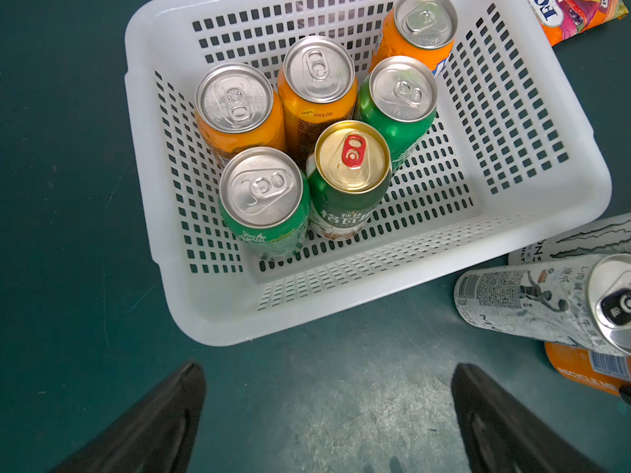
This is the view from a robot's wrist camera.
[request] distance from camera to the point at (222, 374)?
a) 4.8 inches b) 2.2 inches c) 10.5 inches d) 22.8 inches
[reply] c) 10.5 inches
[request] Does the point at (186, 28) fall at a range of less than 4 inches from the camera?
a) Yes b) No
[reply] b) No
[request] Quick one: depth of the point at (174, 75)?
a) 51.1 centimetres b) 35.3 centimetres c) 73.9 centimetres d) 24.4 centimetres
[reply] d) 24.4 centimetres
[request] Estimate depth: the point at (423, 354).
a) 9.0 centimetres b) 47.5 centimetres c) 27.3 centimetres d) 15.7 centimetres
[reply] c) 27.3 centimetres
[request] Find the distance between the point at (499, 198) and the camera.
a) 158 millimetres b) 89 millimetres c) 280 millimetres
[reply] c) 280 millimetres
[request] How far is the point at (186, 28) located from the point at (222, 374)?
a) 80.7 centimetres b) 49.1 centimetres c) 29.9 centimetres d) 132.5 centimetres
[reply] c) 29.9 centimetres
